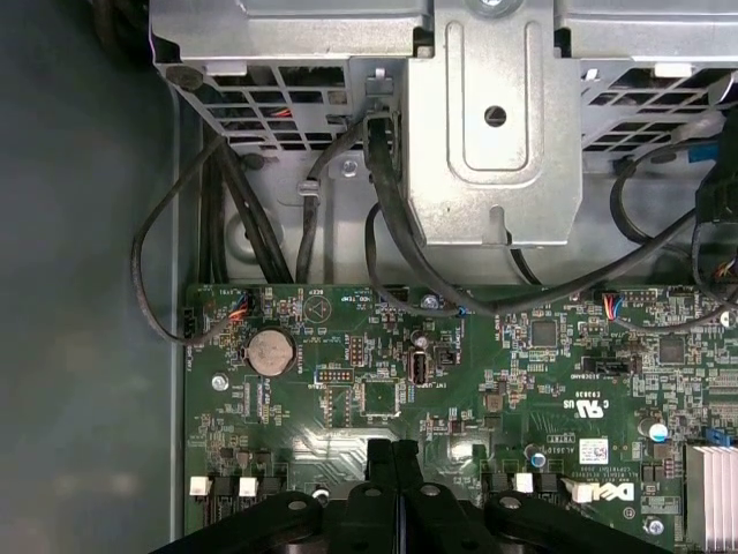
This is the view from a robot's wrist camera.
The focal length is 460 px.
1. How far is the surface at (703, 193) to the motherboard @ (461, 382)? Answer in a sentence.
The distance of the surface at (703, 193) from the motherboard @ (461, 382) is about 0.117 m.
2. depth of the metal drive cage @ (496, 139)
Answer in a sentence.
Along the camera's viewing axis, the metal drive cage @ (496, 139) is 0.126 m out.
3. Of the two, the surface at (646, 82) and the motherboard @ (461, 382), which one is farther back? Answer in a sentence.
Between the surface at (646, 82) and the motherboard @ (461, 382), the object deeper in the scene is the motherboard @ (461, 382).
